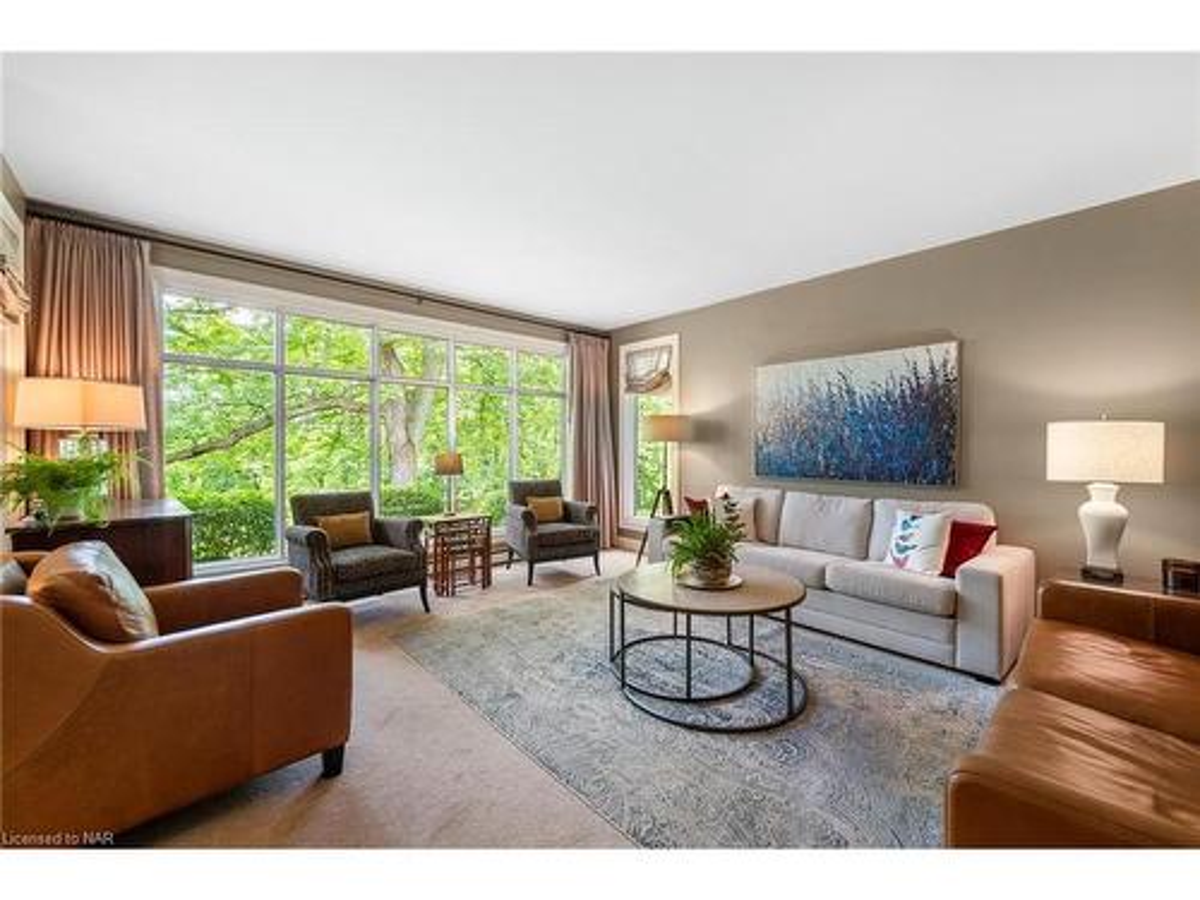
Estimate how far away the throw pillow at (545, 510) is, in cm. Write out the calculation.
Opposite edges: (528, 509), (564, 509)
Physical span ≈ 32.6 cm
Apparent span = 564 - 528 = 36 px
Focal length ≈ 530 px
Distance from the camera = focal length × physical span / apparent span = 530 × 32.6 / 36 = 479.9 cm
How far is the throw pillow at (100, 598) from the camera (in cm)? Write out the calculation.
Opposite edges: (43, 556), (157, 636)
Physical span ≈ 39.4 cm
Apparent span = √((157 - 43)² + (636 - 556)²) = 139 px
Distance from the camera = focal length × physical span / apparent span = 530 × 39.4 / 139 = 150.2 cm
